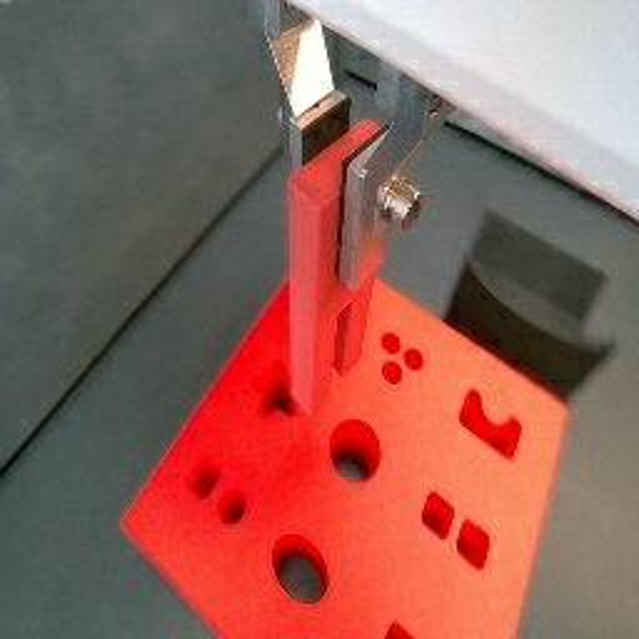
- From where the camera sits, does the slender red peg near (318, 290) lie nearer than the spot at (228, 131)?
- yes
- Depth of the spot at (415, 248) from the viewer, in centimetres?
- 42.8 centimetres or so.
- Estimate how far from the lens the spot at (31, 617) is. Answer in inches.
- Estimated at 10.7 inches.
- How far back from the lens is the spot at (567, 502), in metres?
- I'd say 0.311 metres.
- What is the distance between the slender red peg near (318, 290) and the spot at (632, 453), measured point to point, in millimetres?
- It comes to 343 millimetres.
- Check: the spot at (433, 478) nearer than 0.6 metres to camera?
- yes
